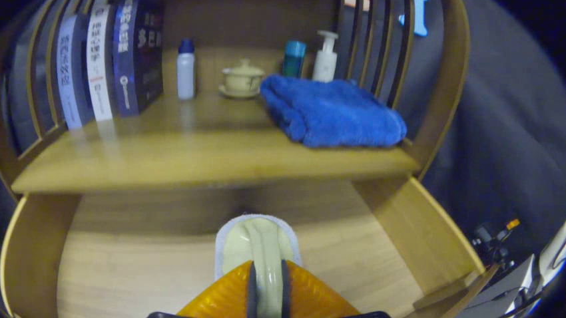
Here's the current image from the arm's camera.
How far is the folded blue towel seen at (333, 111) from me, looking through this camera? Tell me briefly.
0.242 m from the camera.
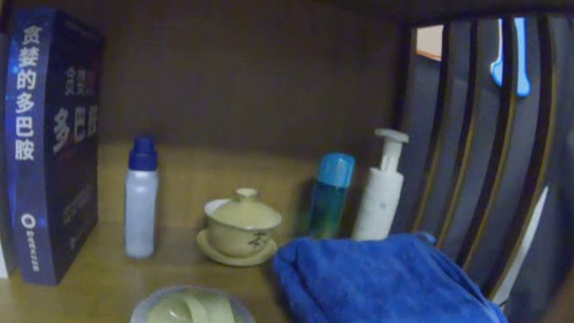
How far is the towel seen at (386, 310) from me, looking through this camera? Tell me briefly.
0.218 m from the camera.
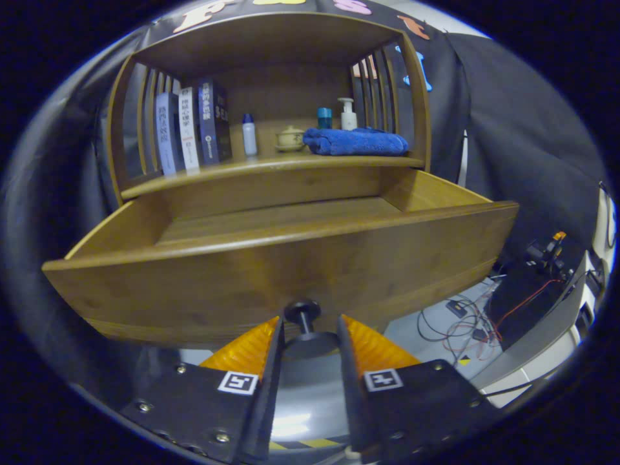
How far is the small white bottle seen at (249, 135) from me, looking through this camera? Tell me briefly.
0.475 m from the camera.
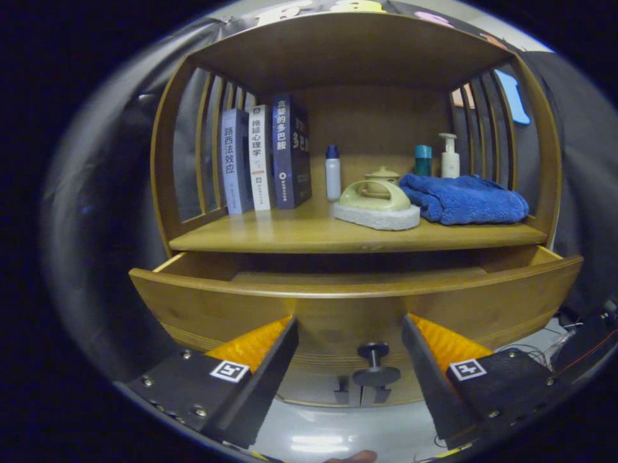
How far is the lidded pot seen at (382, 175) from me, looking through this camera? Tell me briefly.
0.396 m from the camera.
